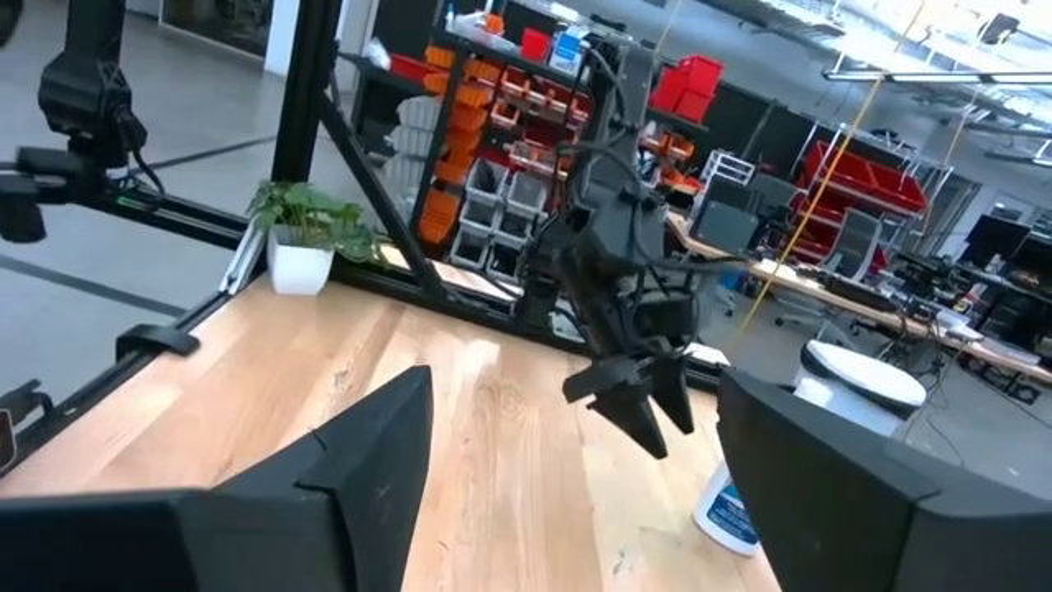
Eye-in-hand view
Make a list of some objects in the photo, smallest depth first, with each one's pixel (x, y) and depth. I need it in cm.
1. wooden desk: [528, 489]; 49.5 cm
2. potted green plant: [304, 226]; 65.3 cm
3. red storage bin: [702, 73]; 226.6 cm
4. red storage bin: [692, 106]; 230.8 cm
5. red storage bin: [535, 46]; 235.4 cm
6. office chair: [729, 229]; 240.9 cm
7. orange storage bin: [489, 73]; 256.7 cm
8. orange storage bin: [442, 58]; 269.2 cm
9. orange storage bin: [466, 119]; 270.3 cm
10. orange storage bin: [446, 170]; 286.6 cm
11. office chair: [853, 250]; 429.2 cm
12. red storage bin: [410, 68]; 441.2 cm
13. black computer monitor: [992, 235]; 464.5 cm

